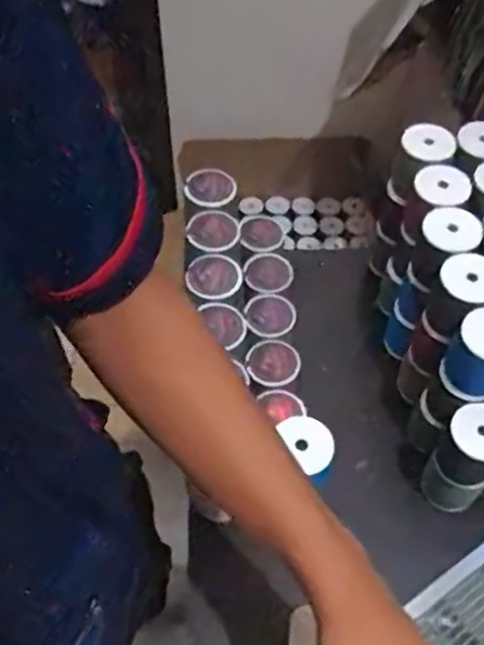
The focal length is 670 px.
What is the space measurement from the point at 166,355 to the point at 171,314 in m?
0.03

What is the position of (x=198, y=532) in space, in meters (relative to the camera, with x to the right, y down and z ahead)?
(-0.042, 0.204, 0.636)

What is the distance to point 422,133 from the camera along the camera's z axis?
2.308 feet

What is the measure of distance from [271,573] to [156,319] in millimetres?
325

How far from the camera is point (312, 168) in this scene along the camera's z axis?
1530 mm

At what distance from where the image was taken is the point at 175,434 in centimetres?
40.7

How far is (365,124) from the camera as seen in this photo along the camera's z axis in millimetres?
1334

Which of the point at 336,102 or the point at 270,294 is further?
the point at 336,102

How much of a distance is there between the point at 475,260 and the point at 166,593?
0.42 meters

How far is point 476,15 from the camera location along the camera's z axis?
0.85 metres

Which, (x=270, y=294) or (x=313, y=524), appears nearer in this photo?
(x=313, y=524)

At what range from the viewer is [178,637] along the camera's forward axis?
615mm

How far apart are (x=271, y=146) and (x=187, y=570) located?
3.743 ft

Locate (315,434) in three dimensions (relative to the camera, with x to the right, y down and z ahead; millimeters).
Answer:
(64, 98, 573)

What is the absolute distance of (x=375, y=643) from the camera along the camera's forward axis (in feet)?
1.19

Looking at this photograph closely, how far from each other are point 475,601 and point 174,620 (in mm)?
285

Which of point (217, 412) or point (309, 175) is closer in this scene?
point (217, 412)

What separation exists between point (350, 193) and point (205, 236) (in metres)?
0.86

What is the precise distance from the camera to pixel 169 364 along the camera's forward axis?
1.319 ft

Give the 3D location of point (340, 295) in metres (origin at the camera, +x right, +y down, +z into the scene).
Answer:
(0.125, -0.033, 0.841)

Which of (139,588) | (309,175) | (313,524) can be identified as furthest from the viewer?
(309,175)

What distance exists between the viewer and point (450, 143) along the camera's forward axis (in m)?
0.69

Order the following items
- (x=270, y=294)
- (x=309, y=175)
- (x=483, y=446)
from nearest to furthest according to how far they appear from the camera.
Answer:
(x=483, y=446)
(x=270, y=294)
(x=309, y=175)
